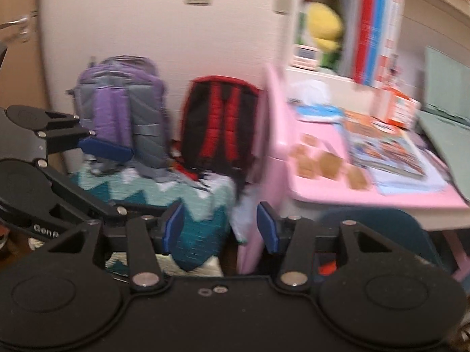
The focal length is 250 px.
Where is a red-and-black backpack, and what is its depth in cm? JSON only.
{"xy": [220, 124], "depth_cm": 85.0}
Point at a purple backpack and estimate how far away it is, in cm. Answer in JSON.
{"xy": [125, 101], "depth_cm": 72.0}
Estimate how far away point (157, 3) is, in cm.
75.2
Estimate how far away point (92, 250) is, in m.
0.066
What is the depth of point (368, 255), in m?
0.061
